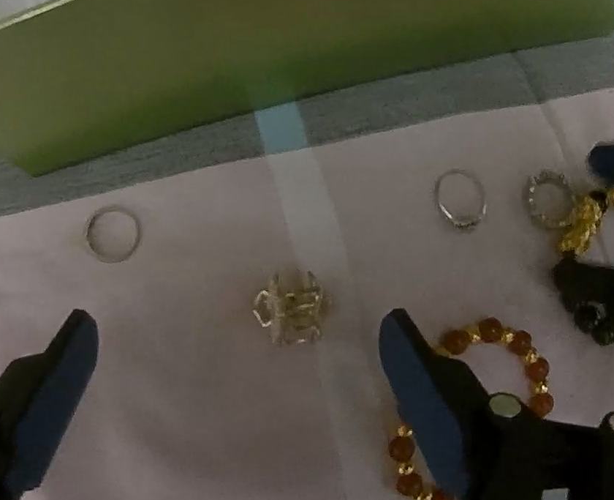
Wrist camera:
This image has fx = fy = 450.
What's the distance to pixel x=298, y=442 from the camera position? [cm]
12.8
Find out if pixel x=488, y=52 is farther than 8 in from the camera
No.
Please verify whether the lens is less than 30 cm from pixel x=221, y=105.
Yes.
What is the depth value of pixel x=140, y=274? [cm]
13.4
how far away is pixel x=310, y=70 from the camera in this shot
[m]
0.134
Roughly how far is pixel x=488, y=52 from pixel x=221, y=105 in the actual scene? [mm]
109
